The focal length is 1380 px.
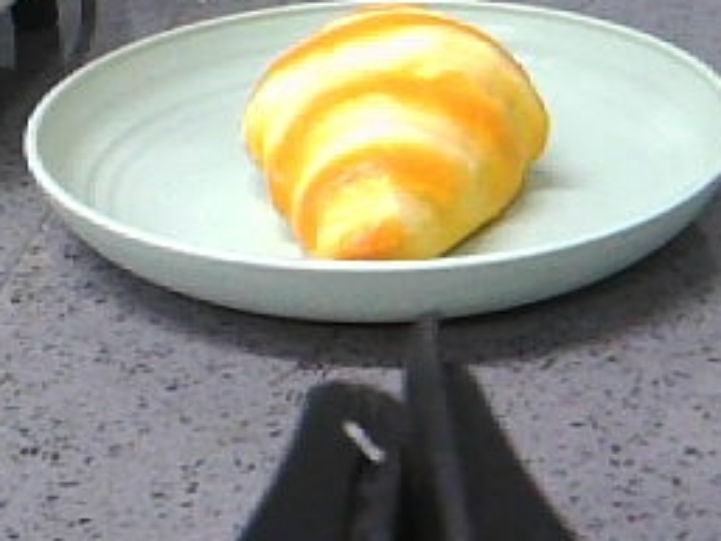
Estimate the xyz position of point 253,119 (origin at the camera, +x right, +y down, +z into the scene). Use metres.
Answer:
(-0.029, -0.041, 0.372)

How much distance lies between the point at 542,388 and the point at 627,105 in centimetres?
14.7

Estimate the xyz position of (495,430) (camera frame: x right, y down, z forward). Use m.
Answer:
(0.010, 0.012, 0.104)

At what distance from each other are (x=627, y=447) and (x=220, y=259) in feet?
0.313

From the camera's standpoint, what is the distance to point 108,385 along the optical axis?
316mm

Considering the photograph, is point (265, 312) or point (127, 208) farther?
point (127, 208)

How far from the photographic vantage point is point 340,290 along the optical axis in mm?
305

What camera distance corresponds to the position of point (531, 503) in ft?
0.303

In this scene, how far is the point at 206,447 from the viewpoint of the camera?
0.967ft

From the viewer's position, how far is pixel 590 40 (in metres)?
0.442

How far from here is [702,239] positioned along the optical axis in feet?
1.203

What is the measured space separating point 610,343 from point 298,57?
0.383ft

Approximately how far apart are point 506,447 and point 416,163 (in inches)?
9.35

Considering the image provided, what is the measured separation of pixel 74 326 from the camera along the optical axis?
33.9 cm

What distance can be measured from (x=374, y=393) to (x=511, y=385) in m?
0.202

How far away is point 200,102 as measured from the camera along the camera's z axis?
44.7cm

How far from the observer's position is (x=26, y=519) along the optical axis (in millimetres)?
276

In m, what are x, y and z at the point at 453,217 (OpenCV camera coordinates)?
(0.023, -0.013, 0.342)

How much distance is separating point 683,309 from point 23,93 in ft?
0.834
